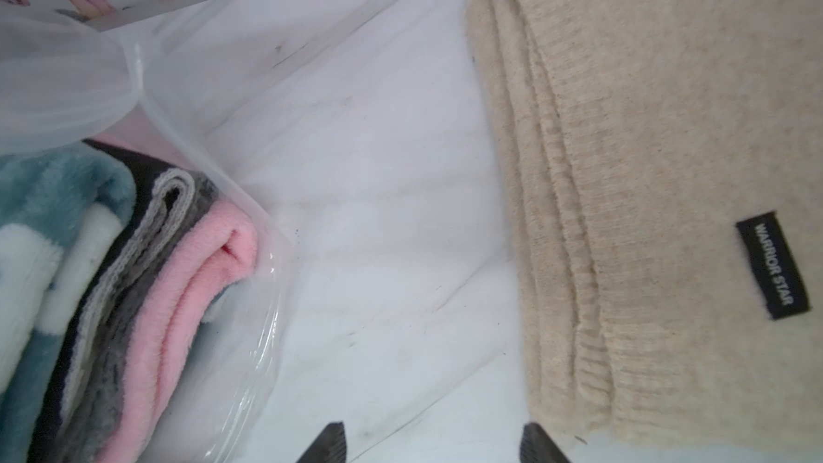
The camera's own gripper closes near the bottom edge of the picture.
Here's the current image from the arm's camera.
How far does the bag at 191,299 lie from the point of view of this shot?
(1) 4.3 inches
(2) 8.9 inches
(2) 8.9 inches
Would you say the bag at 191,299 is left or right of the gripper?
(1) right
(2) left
(2) left
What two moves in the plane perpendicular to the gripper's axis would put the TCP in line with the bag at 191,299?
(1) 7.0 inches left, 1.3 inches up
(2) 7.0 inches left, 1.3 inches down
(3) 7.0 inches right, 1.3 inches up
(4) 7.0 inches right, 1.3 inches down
(2) 7.0 inches left, 1.3 inches down
